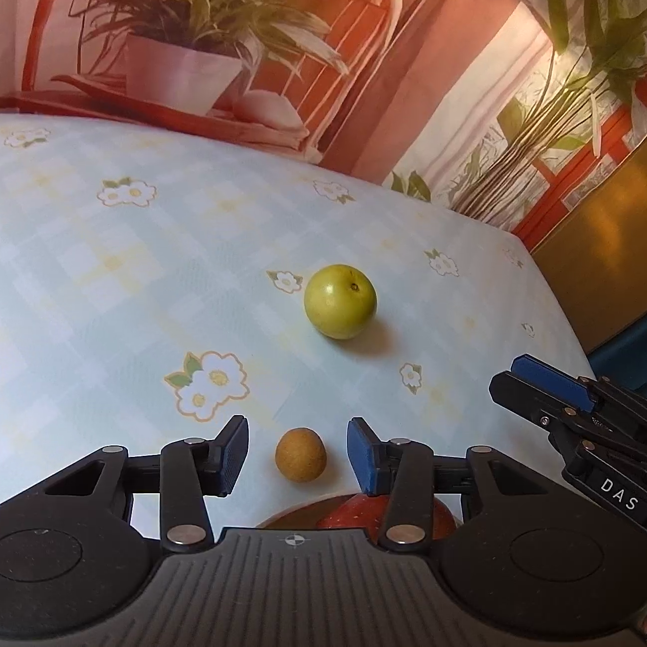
If the potted plant tows the green fruit near (340, 299) behind it, which way is the pair heading in the image, right or left?
=> left
Suppose the potted plant moved straight down the image without any sideways drift. Would it end up in the left half of the frame?
=> yes
Towing the potted plant and the small brown round fruit near (301, 457) away from the lens together, is the potted plant the trailing one?
=> no
